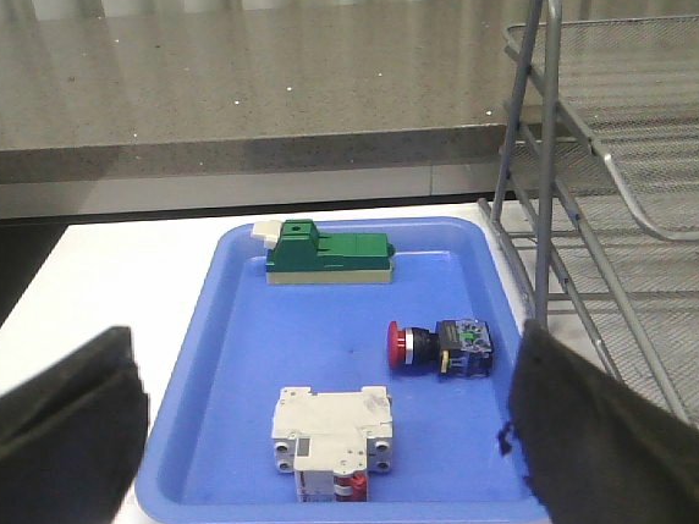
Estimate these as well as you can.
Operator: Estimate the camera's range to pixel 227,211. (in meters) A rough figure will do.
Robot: Around 0.69 m.
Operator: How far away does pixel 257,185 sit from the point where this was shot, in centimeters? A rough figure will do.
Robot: Around 66 cm.
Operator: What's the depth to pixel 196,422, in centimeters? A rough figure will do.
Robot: Around 43 cm.
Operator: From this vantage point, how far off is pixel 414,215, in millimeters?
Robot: Around 664 mm.
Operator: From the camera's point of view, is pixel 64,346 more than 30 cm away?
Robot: Yep.
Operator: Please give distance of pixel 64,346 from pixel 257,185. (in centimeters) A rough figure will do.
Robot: Around 26 cm.
